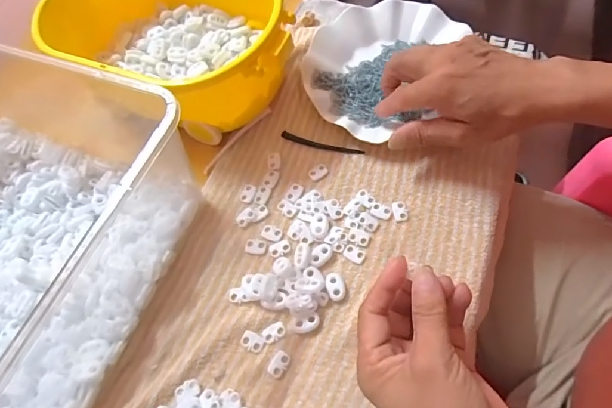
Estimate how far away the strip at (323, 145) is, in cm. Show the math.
Edges: (281, 133), (363, 154)
Real size ≈ 8.6 cm
Size in pixels = sqrt((363 - 281)^2 + (154 - 133)^2) = 85 px
Focal length ≈ 420 px
Depth = focal length * real size / size in pixels = 420 * 8.6 / 85 = 42.5 cm
